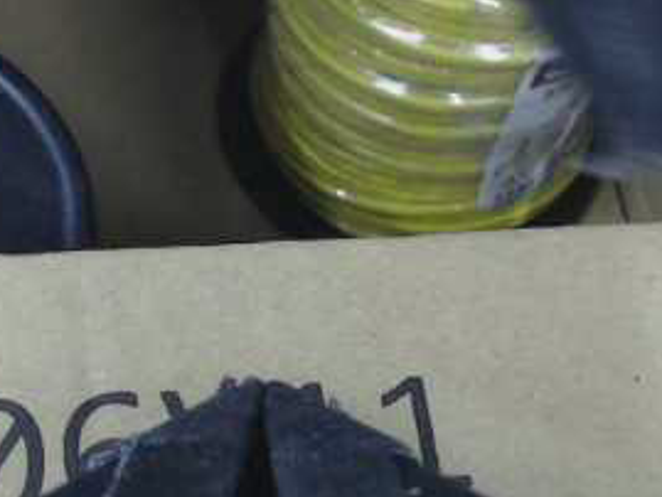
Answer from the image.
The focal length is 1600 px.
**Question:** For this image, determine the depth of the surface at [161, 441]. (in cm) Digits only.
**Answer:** 13.6

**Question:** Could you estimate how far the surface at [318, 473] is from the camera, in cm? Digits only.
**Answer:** 12.9

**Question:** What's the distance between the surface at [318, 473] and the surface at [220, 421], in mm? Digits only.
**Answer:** 17

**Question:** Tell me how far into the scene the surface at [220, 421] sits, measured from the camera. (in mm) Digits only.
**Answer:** 143

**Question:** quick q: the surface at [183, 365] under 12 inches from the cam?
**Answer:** Yes.

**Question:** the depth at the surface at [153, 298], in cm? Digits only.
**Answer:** 20.8

